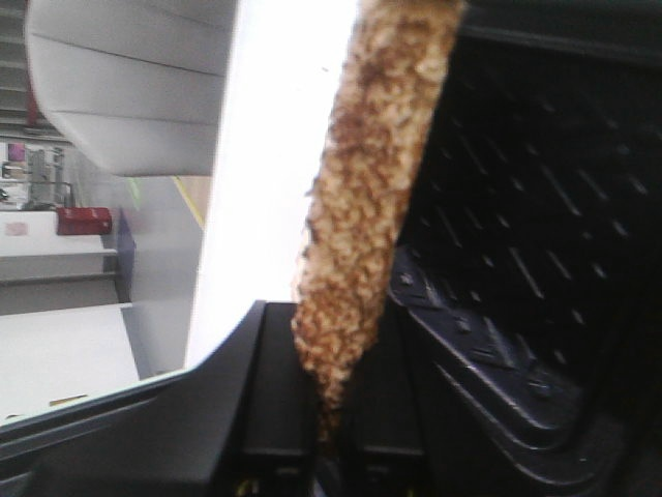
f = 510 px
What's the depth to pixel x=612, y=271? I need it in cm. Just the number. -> 12.5
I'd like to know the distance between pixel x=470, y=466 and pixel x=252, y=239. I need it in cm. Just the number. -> 39.9
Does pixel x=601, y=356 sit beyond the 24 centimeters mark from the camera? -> no
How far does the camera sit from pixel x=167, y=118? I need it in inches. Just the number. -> 46.2
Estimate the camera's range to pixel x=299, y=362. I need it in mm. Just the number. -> 90
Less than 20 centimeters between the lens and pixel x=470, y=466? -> yes
